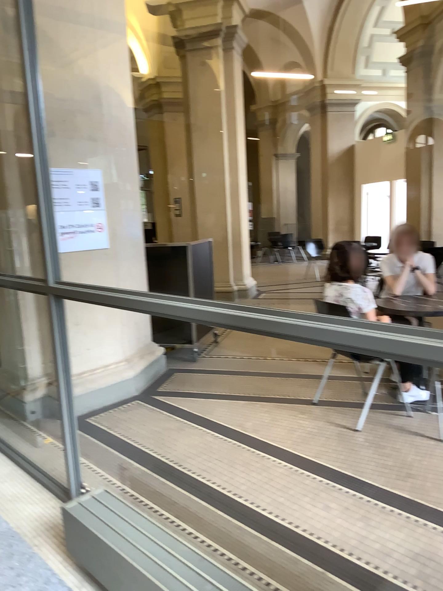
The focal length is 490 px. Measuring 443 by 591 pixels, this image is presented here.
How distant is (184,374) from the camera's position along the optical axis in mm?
4473

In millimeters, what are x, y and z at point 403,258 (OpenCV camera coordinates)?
(1482, -287, 4004)

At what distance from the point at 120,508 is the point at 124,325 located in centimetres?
231

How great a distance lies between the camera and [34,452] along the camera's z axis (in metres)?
3.08

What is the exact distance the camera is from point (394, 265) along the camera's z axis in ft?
13.3

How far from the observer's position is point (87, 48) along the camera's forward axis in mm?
3676

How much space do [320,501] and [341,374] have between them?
196 cm

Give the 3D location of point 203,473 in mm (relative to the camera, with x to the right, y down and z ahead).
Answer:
(-110, 1021, 2789)

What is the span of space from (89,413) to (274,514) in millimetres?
1867

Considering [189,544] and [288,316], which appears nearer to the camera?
[288,316]

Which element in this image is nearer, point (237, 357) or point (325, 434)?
point (325, 434)

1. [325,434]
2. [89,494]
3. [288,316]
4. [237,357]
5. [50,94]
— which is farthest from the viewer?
[237,357]

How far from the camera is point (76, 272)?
3.71 metres

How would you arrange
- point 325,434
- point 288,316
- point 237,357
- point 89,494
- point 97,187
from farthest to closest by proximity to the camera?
point 237,357, point 97,187, point 325,434, point 89,494, point 288,316

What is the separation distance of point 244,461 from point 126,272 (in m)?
1.97

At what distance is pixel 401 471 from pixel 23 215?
2949 millimetres

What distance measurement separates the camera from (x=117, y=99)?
4.05m

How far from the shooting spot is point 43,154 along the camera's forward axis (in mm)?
2221

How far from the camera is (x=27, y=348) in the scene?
12.2ft

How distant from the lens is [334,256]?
3.23 m

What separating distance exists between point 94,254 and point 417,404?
104 inches

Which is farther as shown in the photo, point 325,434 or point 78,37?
point 78,37

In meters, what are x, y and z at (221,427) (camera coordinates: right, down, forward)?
(-0.01, 0.91, 3.36)
